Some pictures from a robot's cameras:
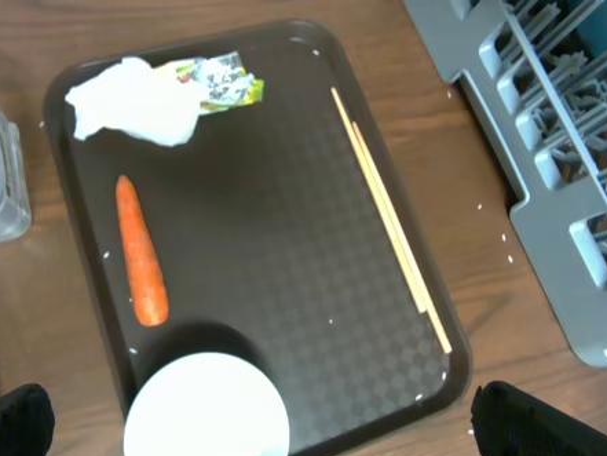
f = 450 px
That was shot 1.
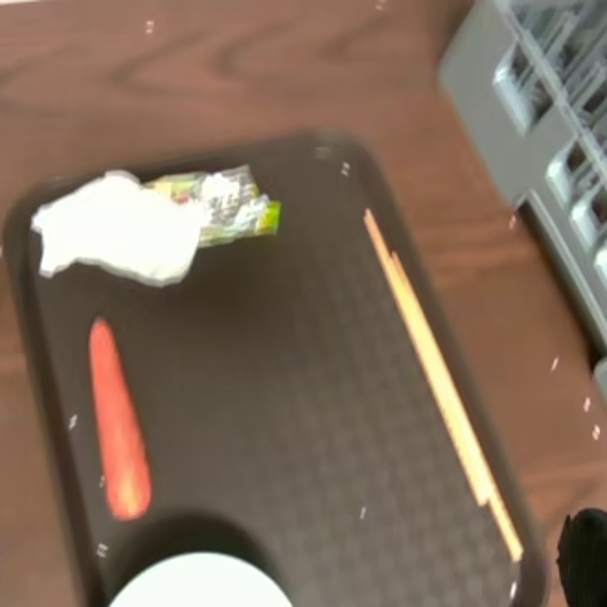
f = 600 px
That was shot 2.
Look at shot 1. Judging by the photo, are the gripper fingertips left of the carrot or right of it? right
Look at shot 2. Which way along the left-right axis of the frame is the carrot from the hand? left
